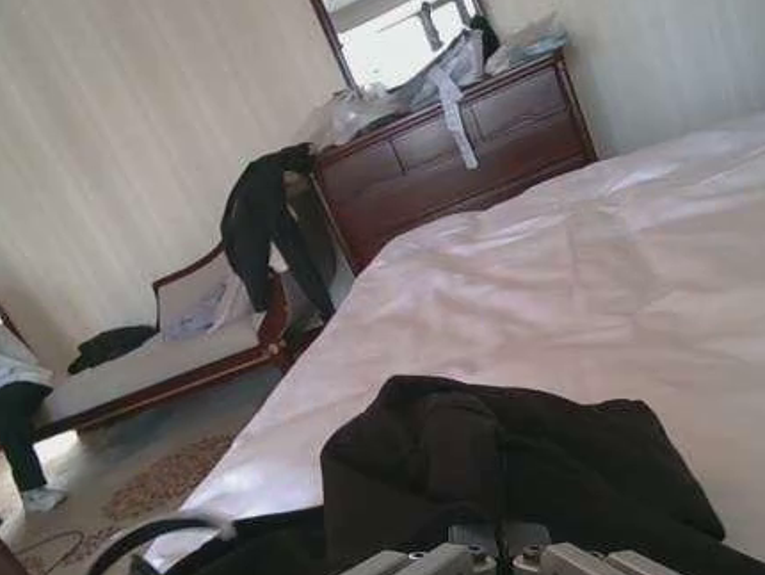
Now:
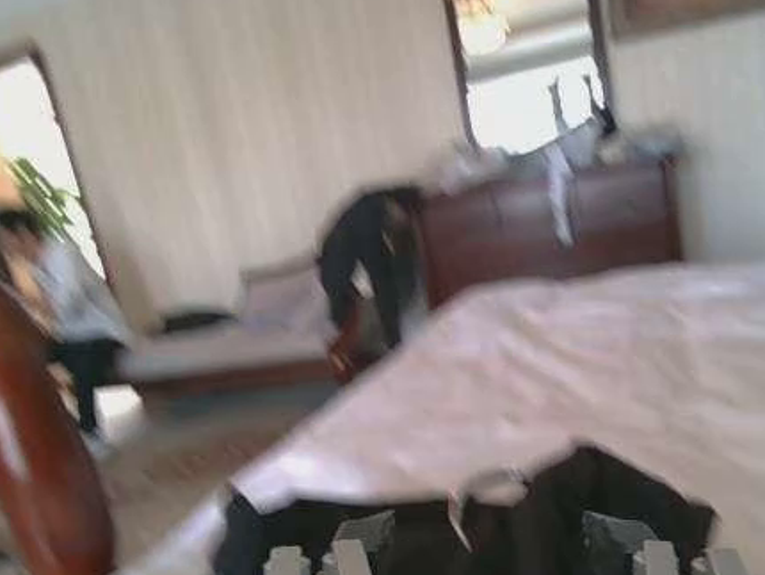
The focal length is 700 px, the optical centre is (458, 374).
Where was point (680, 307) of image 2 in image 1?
[613, 201]
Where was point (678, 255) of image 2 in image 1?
[591, 155]
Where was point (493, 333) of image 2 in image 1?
[423, 278]
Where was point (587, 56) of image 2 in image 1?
out of view
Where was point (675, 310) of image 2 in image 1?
[609, 206]
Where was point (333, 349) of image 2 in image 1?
[262, 336]
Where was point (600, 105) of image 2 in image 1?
[473, 16]
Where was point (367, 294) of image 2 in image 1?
[281, 269]
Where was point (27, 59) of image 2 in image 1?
out of view
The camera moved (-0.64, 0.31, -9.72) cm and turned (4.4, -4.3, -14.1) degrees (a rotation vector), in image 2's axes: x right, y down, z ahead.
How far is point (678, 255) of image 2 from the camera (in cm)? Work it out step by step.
Match in image 1: (591, 155)
Lens distortion: small
Corrected for the turn = (591, 155) rotated by (-4.4, 4.3, 14.1) degrees = (686, 254)
Shift in x = 686 - 678 = 8 px, too small to triangulate
Depth by eye: about 295.3 cm
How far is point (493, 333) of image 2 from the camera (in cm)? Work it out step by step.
Match in image 1: (423, 278)
Lens distortion: small
Corrected for the turn = (423, 278) rotated by (-4.4, 4.3, 14.1) degrees = (493, 333)
Shift in x = 493 - 493 = 0 px, too small to triangulate
Depth by eye: about 124.5 cm
